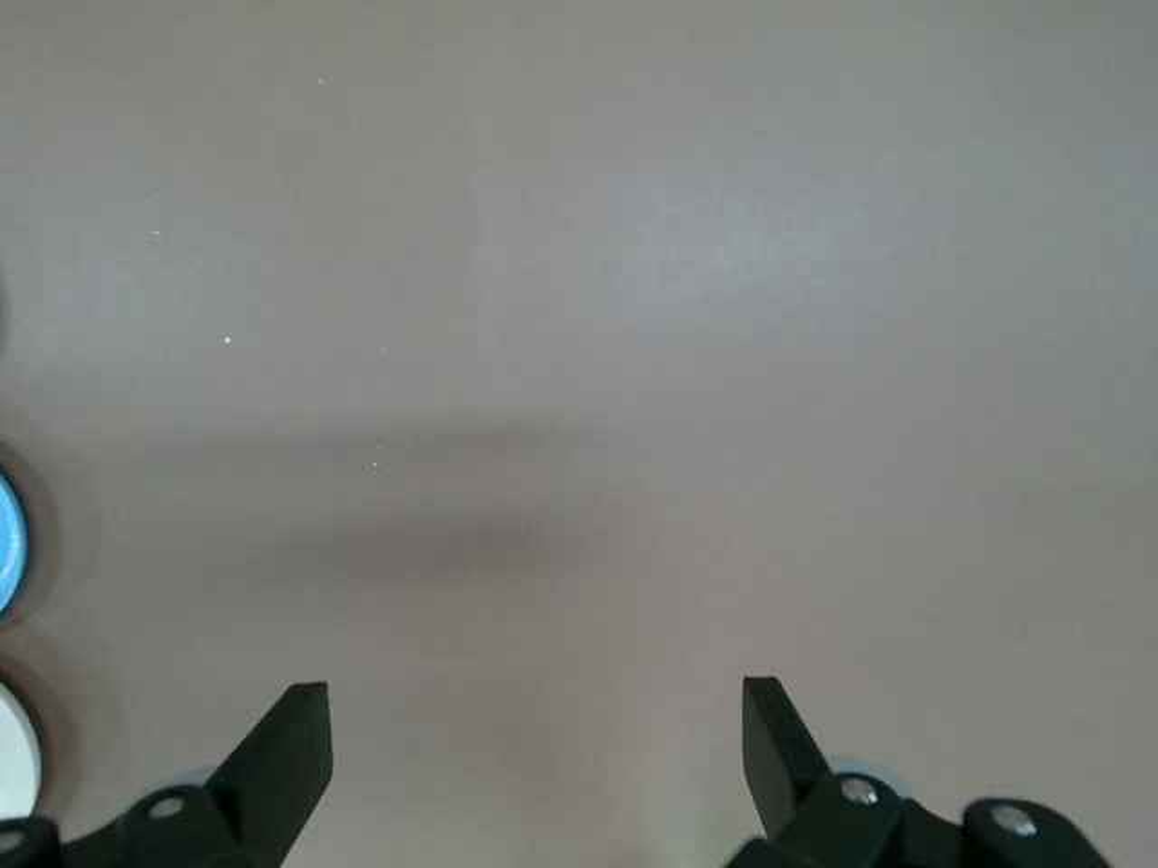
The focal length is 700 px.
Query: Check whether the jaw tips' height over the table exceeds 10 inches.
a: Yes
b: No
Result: a
